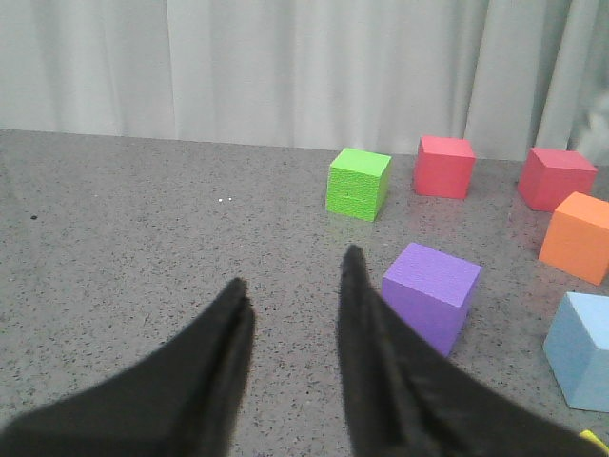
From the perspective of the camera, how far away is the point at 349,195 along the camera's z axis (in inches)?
21.24

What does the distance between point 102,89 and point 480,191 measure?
56.4cm

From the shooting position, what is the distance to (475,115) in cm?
68.9

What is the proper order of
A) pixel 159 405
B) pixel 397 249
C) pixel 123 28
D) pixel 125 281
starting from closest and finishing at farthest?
1. pixel 159 405
2. pixel 125 281
3. pixel 397 249
4. pixel 123 28

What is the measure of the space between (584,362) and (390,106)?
459 millimetres

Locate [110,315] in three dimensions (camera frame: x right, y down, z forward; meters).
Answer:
(-0.163, 0.090, 0.393)

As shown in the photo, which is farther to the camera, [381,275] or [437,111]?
[437,111]

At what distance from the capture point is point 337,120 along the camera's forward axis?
2.338 ft

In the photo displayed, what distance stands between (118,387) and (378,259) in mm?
426

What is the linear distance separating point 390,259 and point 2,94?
0.635m

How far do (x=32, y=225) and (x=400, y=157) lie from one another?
0.495 meters

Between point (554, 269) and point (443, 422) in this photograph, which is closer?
point (443, 422)

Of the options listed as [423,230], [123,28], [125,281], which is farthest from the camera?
[123,28]

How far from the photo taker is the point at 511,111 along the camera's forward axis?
687 mm

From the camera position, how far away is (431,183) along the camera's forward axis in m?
0.599

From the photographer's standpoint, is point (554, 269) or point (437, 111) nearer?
point (554, 269)

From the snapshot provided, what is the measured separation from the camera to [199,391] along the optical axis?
0.068 m

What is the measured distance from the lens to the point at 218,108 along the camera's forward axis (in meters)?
0.704

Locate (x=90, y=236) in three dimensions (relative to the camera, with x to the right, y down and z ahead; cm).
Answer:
(-22.5, 3.1, 49.2)

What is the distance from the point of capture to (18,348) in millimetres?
358

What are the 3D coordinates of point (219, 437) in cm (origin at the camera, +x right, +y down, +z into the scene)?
(-1.5, 4.0, 8.1)

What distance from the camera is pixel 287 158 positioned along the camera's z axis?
0.692 metres

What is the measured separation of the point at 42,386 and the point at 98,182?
320 millimetres
